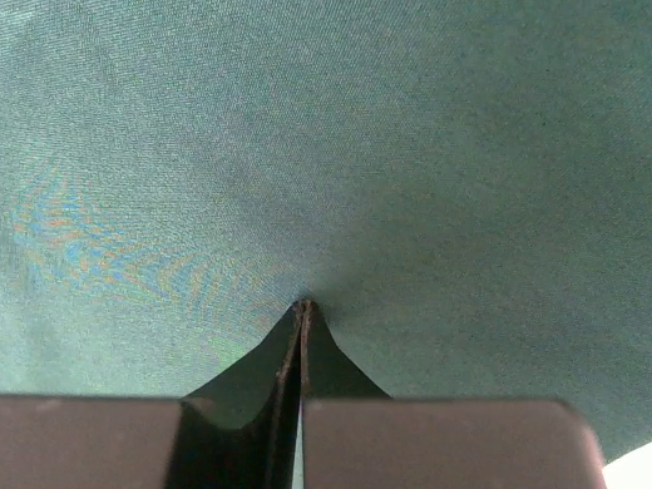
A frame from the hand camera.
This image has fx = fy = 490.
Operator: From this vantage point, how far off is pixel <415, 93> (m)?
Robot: ~0.101 meters
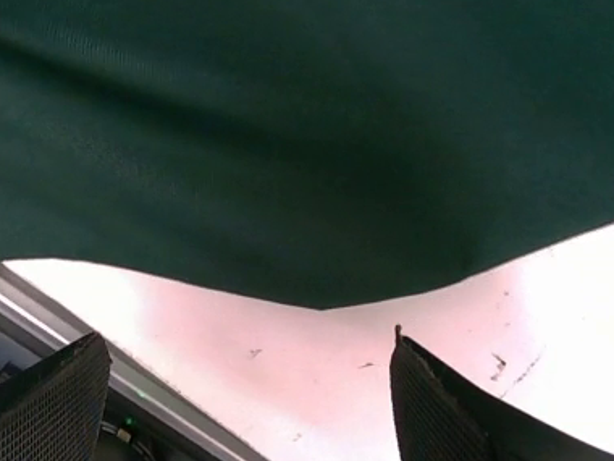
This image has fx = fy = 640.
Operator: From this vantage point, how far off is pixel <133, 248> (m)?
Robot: ~0.263 meters
